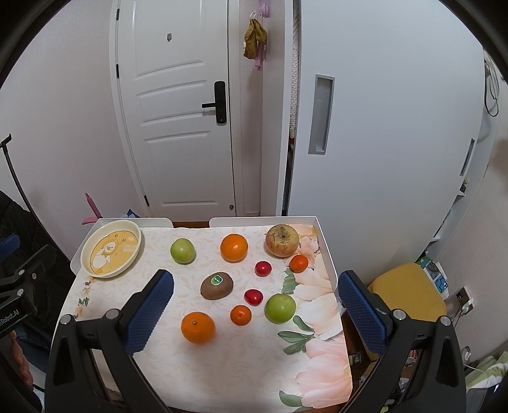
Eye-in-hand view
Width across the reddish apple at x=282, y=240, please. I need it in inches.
2.8 in.
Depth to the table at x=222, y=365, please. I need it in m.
0.245 m.
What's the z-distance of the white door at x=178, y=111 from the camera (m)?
1.034 m.
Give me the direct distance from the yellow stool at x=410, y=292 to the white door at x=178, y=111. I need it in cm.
160.0 cm.
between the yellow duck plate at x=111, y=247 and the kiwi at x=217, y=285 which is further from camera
The yellow duck plate.
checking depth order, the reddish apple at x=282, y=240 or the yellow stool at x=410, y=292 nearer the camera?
The reddish apple.
